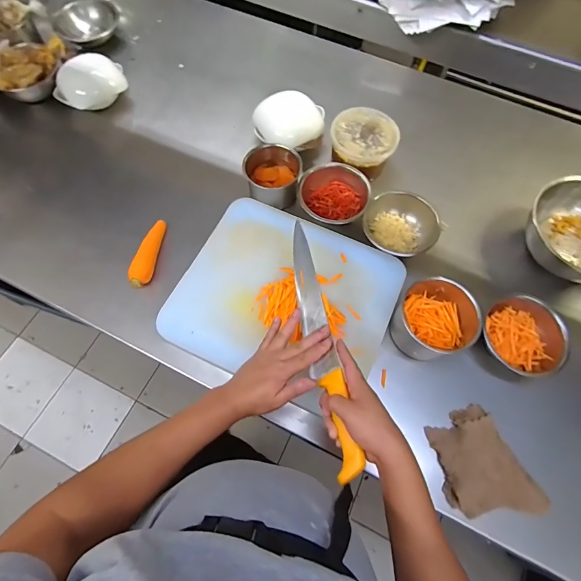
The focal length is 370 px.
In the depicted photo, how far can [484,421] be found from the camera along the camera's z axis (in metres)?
0.626

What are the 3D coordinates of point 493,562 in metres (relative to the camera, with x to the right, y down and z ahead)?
(0.719, 0.964, 1.298)

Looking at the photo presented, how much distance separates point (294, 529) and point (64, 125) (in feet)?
3.510

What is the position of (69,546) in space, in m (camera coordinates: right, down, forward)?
(-0.210, 0.244, 0.348)

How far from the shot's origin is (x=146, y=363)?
1.538m

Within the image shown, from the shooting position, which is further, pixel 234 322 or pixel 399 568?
pixel 234 322

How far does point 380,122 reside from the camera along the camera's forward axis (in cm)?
82.1

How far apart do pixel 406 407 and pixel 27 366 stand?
5.235ft

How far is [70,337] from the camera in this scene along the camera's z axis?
1592mm

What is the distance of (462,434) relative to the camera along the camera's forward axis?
0.618m

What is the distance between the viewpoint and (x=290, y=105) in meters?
0.838

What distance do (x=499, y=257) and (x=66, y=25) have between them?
1314 millimetres

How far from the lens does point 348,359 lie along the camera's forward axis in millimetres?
523

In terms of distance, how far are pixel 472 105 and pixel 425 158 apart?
18.0 centimetres

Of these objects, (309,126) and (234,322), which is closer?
(234,322)

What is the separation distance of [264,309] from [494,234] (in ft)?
1.862

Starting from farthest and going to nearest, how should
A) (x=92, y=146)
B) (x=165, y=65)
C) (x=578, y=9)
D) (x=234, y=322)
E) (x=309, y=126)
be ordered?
(x=165, y=65)
(x=92, y=146)
(x=309, y=126)
(x=234, y=322)
(x=578, y=9)

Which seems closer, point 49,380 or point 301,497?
point 301,497

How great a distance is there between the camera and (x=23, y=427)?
1475mm

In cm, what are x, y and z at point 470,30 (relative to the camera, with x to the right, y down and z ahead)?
(16.1, -23.2, 32.7)

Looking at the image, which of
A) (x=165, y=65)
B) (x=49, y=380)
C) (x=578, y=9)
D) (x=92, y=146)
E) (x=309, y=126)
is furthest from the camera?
(x=49, y=380)

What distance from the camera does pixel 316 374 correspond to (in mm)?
533

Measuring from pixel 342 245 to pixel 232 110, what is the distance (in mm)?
504
